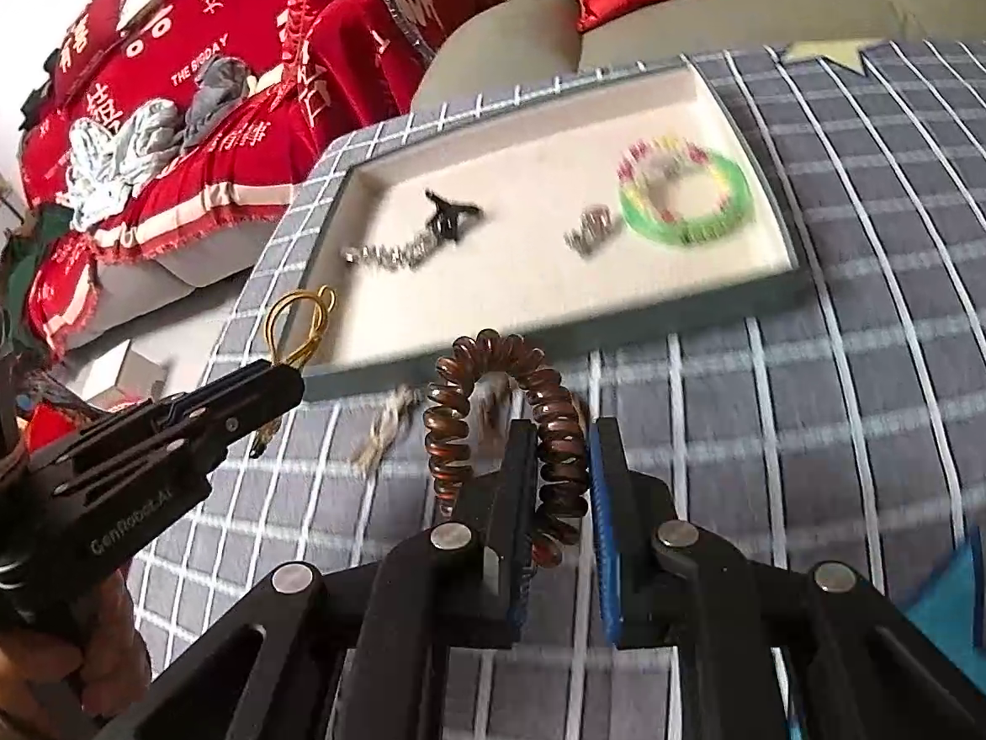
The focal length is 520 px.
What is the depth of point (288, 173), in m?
0.972
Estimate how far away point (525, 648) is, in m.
0.176
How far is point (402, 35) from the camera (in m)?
0.817
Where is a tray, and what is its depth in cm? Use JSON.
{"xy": [537, 162], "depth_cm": 36.6}
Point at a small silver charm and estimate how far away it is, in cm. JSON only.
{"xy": [597, 227], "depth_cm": 29.6}
